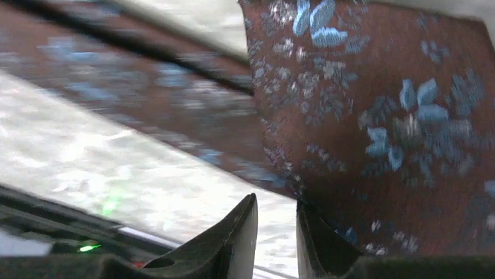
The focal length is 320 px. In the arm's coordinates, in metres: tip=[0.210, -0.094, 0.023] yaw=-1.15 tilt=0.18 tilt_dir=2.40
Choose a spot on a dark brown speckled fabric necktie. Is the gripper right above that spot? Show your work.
Dark brown speckled fabric necktie: pixel (400, 146)
Spot straight below the gripper: (279, 181)
Offset right in the picture ≈ 0.044 m
Offset up in the picture ≈ 0.048 m
Picture right, in the arm's axes = (cos(yaw), sin(yaw)) = (cos(-1.15), sin(-1.15)) = (0.408, -0.913)
Picture up, in the arm's axes = (-sin(yaw), cos(yaw)) = (0.913, 0.408)
Move = offset right · picture right + offset up · picture up = 0.044 · (0.408, -0.913) + 0.048 · (0.913, 0.408) = (0.062, -0.021) m
New position = tip + move = (0.210, -0.094) + (0.062, -0.021) = (0.272, -0.115) m
Distance to move = √(0.062² + (-0.021)²) = 0.065 m
Lined up (within 0.02 m)? 0.065 ≥ 0.02, so no
